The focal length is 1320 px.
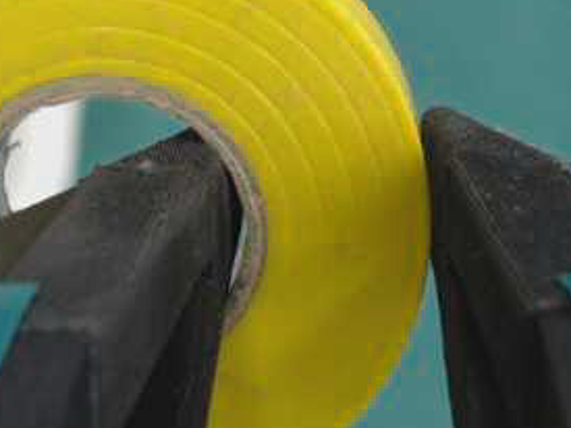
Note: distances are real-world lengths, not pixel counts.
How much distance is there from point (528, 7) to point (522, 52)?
13 millimetres

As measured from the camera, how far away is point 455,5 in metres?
0.35

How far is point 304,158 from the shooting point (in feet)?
0.40

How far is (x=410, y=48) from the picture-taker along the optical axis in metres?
0.35

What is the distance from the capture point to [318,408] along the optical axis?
0.444ft

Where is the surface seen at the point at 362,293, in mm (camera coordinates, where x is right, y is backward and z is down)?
(7, -129, 8)

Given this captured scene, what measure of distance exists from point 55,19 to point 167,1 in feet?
0.03

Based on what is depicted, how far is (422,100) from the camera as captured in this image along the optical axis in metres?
0.36

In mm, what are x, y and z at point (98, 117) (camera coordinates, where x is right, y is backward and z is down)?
(-50, -356, -26)

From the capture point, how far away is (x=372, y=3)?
35.3 centimetres

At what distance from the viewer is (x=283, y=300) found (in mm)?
129

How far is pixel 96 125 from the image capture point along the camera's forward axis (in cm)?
35.6

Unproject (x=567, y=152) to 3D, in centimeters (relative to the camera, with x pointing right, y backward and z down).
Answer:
(7.8, -36.1, -1.7)

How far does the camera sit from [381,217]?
125 millimetres
